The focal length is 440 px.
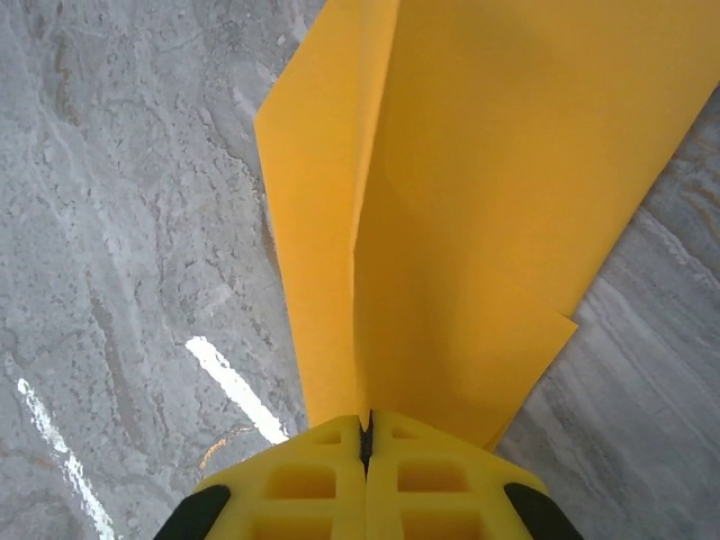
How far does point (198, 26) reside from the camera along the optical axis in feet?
0.435

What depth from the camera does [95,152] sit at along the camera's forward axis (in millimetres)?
137

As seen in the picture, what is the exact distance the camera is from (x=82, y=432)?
0.124 m

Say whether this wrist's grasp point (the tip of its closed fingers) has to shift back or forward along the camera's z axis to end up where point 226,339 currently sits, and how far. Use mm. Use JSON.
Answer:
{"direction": "forward", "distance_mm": 22}

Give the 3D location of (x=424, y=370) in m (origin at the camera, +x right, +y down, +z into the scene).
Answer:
(0.014, 0.023, 0.099)

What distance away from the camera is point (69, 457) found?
0.406 feet

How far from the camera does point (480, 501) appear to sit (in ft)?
0.193

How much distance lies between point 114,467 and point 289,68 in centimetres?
12.0

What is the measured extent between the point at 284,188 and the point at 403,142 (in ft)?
0.110

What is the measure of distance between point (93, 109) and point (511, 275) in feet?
0.449

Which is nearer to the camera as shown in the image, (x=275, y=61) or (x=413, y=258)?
(x=413, y=258)

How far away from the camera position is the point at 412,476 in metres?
0.072

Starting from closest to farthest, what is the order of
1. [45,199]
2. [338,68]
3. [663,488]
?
[663,488] → [338,68] → [45,199]

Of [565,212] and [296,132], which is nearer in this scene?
[565,212]

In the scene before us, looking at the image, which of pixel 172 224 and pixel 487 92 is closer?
pixel 487 92

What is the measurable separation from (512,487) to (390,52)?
9.7 cm

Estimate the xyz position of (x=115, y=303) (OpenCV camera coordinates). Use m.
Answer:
(-0.072, 0.009, 0.127)

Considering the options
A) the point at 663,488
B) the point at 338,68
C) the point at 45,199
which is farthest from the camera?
the point at 45,199

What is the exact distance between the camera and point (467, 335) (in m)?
0.097

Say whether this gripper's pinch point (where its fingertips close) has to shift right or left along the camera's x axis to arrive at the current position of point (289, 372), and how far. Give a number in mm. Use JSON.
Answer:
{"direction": "left", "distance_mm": 19}

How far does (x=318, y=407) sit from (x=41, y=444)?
0.088m

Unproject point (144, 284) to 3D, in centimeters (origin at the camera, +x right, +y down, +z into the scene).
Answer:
(-6.2, 0.4, 12.5)

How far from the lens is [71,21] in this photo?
14.7cm

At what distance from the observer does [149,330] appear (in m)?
0.122

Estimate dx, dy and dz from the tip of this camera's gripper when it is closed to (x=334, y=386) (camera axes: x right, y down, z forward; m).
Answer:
(-0.007, -0.008, 0.012)

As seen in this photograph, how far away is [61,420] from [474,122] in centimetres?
14.0

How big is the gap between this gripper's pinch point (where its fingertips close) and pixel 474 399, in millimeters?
25
